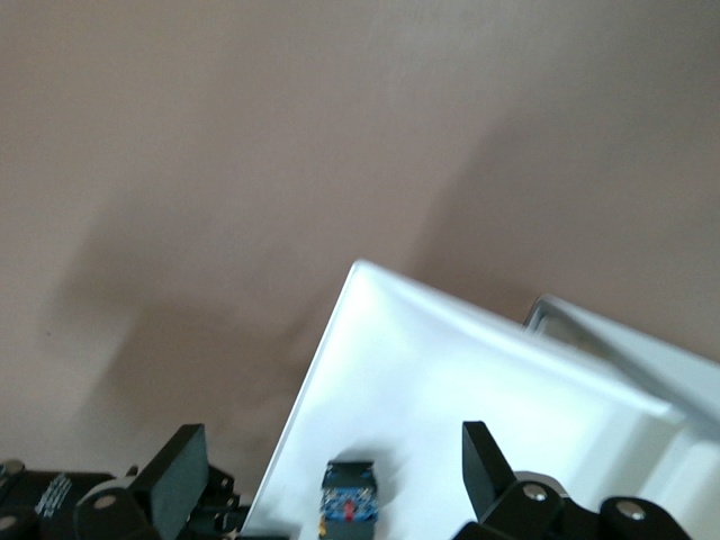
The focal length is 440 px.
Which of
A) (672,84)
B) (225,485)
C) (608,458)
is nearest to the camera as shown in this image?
(608,458)

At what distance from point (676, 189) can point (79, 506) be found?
0.476 meters

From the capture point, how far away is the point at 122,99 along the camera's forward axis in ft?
1.321

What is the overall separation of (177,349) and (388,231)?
25.1cm

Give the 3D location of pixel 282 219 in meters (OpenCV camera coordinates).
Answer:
(-0.076, -0.050, 0.418)

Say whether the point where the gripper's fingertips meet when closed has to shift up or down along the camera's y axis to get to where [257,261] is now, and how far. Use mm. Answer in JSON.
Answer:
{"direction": "up", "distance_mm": 70}

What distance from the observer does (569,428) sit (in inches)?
11.41

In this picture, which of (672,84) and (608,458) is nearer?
(608,458)

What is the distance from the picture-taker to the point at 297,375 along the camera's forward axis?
1.477 ft

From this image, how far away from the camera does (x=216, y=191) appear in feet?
1.365

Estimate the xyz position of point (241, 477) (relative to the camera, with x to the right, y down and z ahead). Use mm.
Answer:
(-134, 227, 478)

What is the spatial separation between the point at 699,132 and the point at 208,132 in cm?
44.3

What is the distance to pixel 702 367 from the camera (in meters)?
0.417

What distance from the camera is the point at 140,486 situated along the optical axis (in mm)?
113

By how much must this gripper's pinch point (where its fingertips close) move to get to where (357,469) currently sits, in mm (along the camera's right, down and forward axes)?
(7, 75, 132)

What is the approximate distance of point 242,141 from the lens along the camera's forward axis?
0.405m

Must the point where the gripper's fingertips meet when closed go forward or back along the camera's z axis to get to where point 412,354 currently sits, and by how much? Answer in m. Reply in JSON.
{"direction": "forward", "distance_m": 0.125}

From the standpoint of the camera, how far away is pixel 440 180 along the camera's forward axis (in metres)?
0.403

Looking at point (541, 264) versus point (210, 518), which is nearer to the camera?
point (210, 518)

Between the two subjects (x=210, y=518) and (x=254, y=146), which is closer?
(x=210, y=518)

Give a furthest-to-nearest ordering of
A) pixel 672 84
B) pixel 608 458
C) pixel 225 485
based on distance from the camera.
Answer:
pixel 672 84, pixel 225 485, pixel 608 458

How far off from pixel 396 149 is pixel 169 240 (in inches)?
9.38

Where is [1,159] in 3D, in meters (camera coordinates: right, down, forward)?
(-0.353, -0.110, 0.421)

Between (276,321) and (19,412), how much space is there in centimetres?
31.6

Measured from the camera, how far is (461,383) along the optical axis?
29.0 cm

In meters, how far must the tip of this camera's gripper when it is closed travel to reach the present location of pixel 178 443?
0.056
